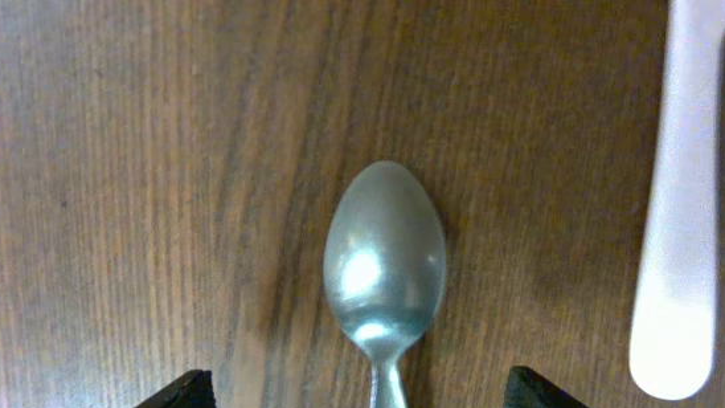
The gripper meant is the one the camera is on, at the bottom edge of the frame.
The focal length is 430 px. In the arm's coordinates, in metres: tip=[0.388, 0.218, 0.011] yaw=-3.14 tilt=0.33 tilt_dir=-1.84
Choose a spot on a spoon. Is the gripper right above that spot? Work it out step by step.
Spoon: at (385, 245)
Going straight down, the gripper lands at: (352, 357)
Gap right in the image ≈ 0.007 m
Gap up in the image ≈ 0.032 m
Image right, in the arm's axes = (cos(yaw), sin(yaw)) = (cos(-3.14), sin(-3.14)) = (-1.000, -0.002)
Image up, in the arm's axes = (-sin(yaw), cos(yaw)) = (0.002, -1.000)
Move = gap right × image right + gap up × image up = 0.007 × (-1.000, -0.002) + 0.032 × (0.002, -1.000) = (-0.007, -0.032) m
Target = tip + move = (0.388, 0.218) + (-0.007, -0.032) = (0.381, 0.186) m
Distance to move = √((-0.007)² + (-0.032)²) = 0.033 m
Lined up (within 0.02 m)? 0.033 ≥ 0.02, so no
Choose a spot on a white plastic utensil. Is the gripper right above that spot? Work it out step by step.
White plastic utensil: at (674, 319)
Going straight down, the gripper lands at: (352, 357)
Gap right in the image ≈ 0.089 m
Gap up in the image ≈ 0.010 m
Image right, in the arm's axes = (cos(yaw), sin(yaw)) = (cos(-3.14), sin(-3.14)) = (-1.000, -0.002)
Image up, in the arm's axes = (-sin(yaw), cos(yaw)) = (0.002, -1.000)
Move = gap right × image right + gap up × image up = 0.089 × (-1.000, -0.002) + 0.010 × (0.002, -1.000) = (-0.089, -0.010) m
Target = tip + move = (0.388, 0.218) + (-0.089, -0.010) = (0.299, 0.208) m
Distance to move = √((-0.089)² + (-0.010)²) = 0.090 m
Lined up (within 0.02 m)? 0.090 ≥ 0.02, so no
